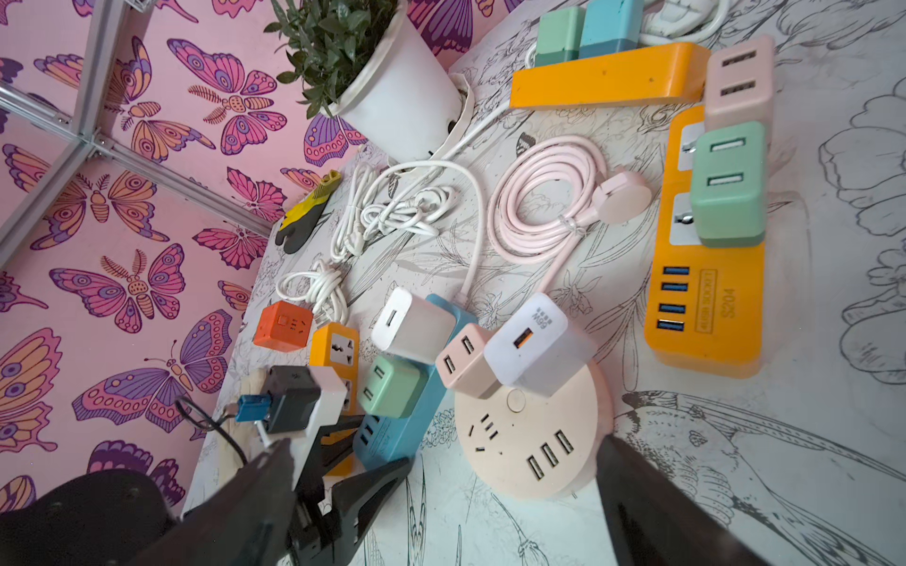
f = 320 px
does the round pale-pink socket hub fall within 53 mm of gripper tips
A) No
B) Yes
=> A)
Is the white cube charger sitting left or right of the fingertips?
A) right
B) left
=> B)
What's the remaining forward stroke to the white cube charger?
A) 69 mm
B) 34 mm
C) 139 mm
=> C)
